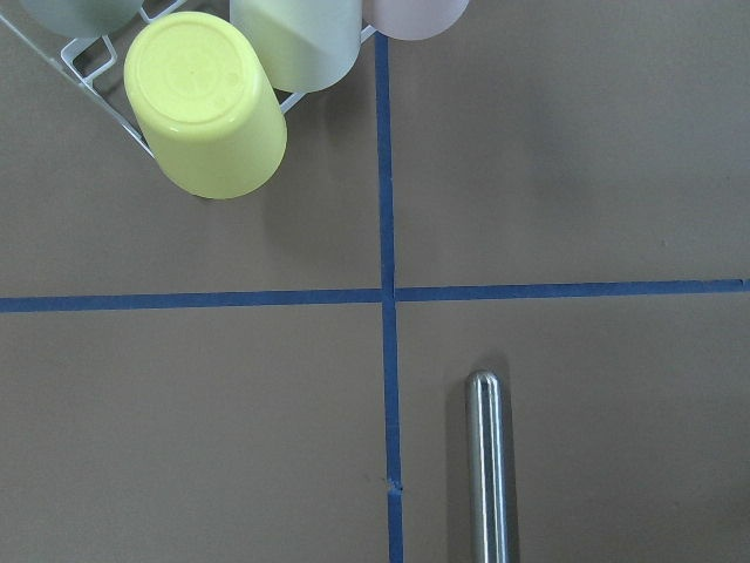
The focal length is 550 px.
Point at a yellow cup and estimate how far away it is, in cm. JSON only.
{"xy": [202, 96], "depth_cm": 23.1}
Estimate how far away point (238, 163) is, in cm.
26.6
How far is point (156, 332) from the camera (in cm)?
37.9
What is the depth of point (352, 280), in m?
0.388
